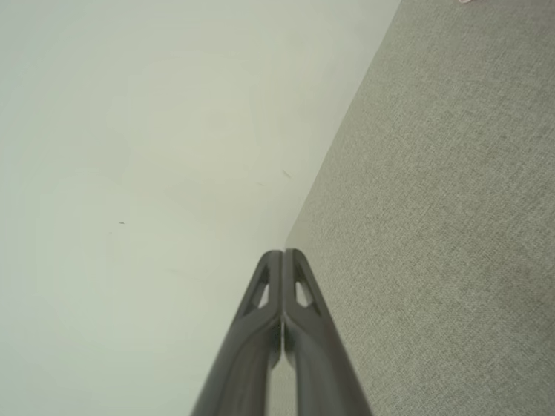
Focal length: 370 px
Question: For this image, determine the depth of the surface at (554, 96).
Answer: The surface at (554, 96) sits about 18 cm away.

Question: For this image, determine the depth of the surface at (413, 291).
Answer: The surface at (413, 291) sits about 23 cm away.

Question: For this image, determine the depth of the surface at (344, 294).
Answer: The surface at (344, 294) sits about 30 cm away.

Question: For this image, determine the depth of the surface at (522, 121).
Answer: The surface at (522, 121) sits about 19 cm away.

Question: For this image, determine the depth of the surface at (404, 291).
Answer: The surface at (404, 291) sits about 23 cm away.

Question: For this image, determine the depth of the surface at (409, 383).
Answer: The surface at (409, 383) sits about 20 cm away.

